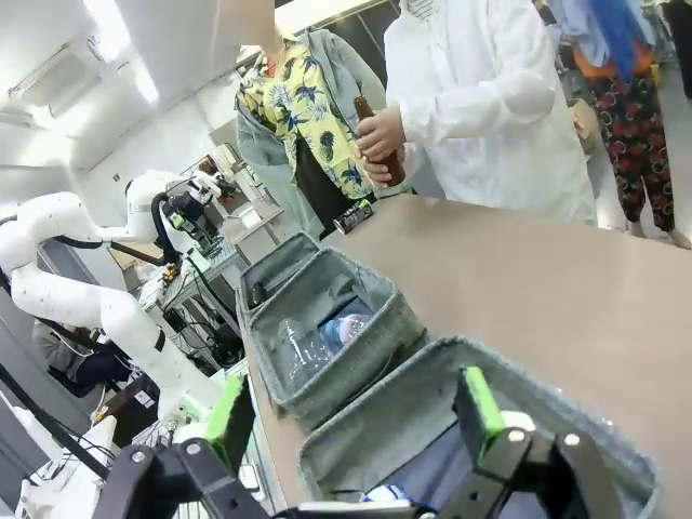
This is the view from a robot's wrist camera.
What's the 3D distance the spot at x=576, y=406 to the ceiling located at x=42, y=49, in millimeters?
3052 millimeters or so.
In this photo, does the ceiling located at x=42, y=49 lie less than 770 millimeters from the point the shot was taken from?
no
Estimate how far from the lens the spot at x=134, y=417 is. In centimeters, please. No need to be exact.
Around 190 centimeters.
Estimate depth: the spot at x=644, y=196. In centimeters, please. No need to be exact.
I'd say 122 centimeters.
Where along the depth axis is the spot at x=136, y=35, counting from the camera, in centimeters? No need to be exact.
Its depth is about 253 centimeters.
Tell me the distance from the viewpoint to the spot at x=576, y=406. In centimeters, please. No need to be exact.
25 centimeters or so.
